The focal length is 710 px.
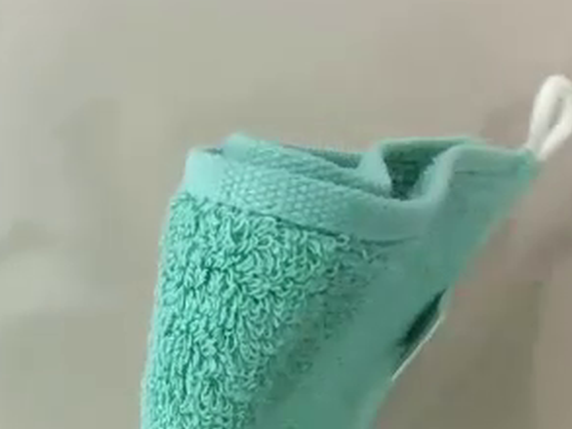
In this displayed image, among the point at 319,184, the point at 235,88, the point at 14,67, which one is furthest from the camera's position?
the point at 14,67

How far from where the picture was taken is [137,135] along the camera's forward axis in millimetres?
395

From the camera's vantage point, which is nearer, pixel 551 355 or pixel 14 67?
pixel 551 355

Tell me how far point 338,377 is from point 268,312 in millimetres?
26

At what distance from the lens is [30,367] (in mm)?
442

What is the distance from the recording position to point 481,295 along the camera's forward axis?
0.943ft

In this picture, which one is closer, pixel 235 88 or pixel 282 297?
pixel 282 297

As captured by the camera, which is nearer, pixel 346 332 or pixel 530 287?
pixel 346 332

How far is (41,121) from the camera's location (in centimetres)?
44.2

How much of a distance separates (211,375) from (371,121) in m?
0.215

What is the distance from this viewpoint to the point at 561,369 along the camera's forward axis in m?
0.267

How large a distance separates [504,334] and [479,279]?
0.025m

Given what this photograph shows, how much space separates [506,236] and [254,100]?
0.465 ft

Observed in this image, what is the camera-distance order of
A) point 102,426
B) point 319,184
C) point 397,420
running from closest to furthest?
1. point 319,184
2. point 397,420
3. point 102,426

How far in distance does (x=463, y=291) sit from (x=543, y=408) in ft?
0.193

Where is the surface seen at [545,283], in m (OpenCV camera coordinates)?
(0.105, 0.025, 0.274)

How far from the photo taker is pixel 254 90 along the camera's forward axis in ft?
1.159

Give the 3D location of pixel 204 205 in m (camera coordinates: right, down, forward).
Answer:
(-0.014, -0.002, 0.122)

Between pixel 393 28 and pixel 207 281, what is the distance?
22.4 cm

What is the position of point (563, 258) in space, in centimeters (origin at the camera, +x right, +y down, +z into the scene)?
(11.1, 1.4, 27.0)

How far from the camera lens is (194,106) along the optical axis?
0.374 meters

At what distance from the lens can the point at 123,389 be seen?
0.393 metres

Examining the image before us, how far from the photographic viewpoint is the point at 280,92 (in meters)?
0.345
